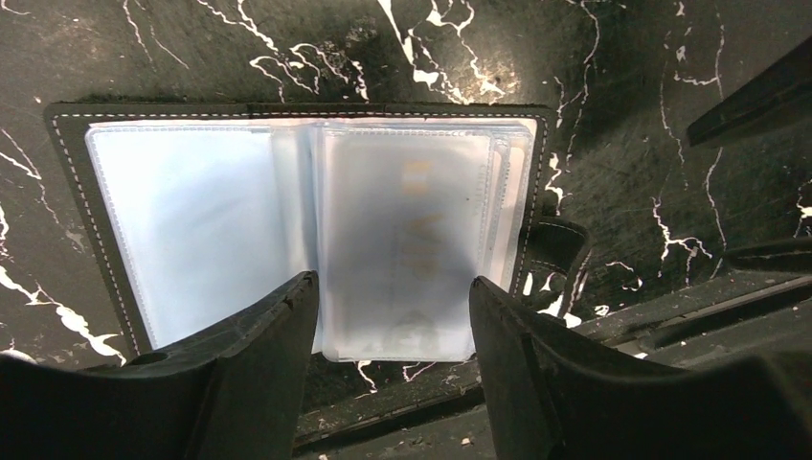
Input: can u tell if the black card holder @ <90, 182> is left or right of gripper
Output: left
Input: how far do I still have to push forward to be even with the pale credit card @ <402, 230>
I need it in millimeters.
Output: around 11 mm
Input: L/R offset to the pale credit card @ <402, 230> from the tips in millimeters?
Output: 4 mm to the right
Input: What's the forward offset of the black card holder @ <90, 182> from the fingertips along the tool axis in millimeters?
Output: around 15 mm
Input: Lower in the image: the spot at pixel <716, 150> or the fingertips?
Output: the fingertips
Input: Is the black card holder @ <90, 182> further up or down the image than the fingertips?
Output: up
